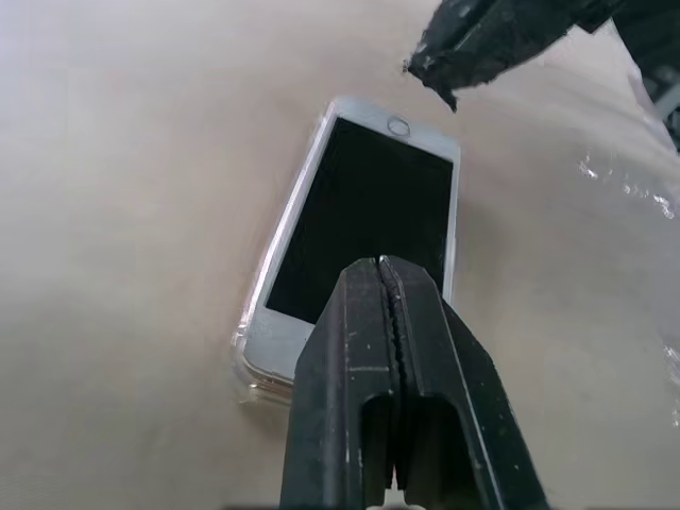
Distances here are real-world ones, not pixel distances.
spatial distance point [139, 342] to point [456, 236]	12 cm
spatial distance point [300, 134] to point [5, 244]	11 cm
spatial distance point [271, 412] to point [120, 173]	9 cm
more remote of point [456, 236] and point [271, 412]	point [456, 236]
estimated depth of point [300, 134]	18 cm
